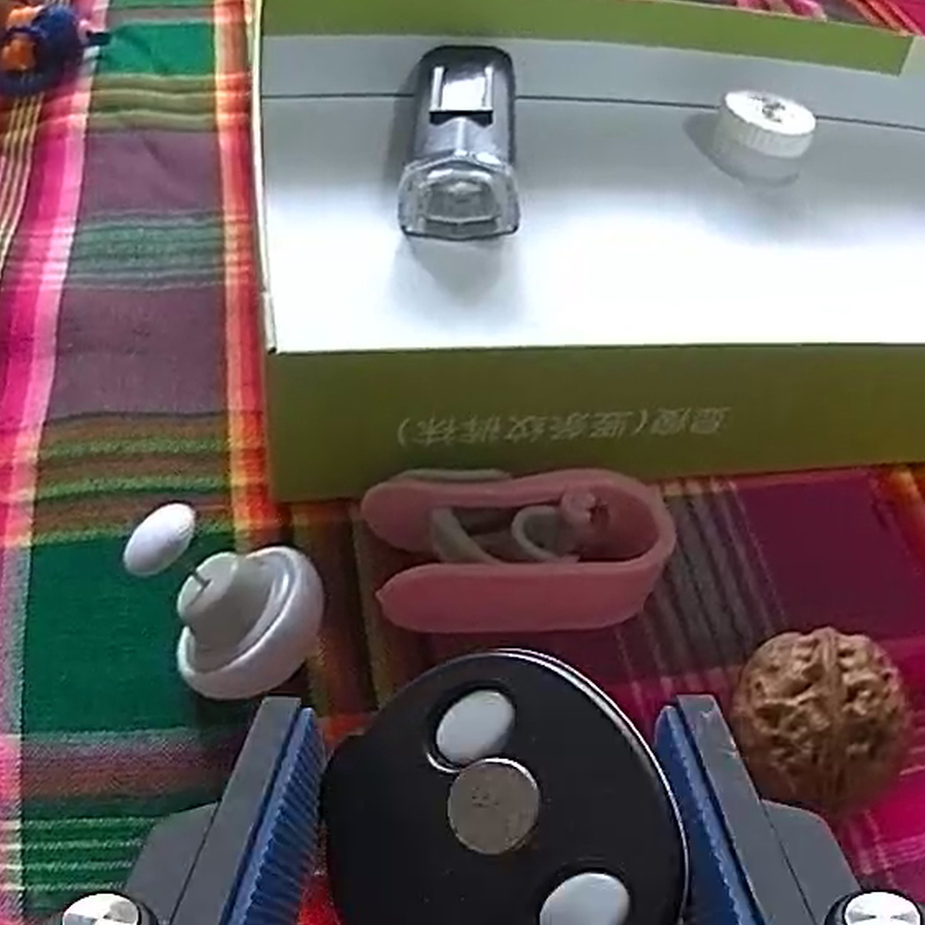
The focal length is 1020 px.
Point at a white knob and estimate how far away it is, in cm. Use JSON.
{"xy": [246, 619], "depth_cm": 14.1}
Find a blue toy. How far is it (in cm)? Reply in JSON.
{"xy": [40, 51], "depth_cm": 25.5}
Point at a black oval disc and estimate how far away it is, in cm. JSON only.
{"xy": [501, 856], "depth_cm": 9.9}
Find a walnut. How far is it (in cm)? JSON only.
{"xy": [820, 720], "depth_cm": 13.9}
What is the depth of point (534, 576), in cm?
15.5
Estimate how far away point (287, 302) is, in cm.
20.8
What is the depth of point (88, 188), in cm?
23.0
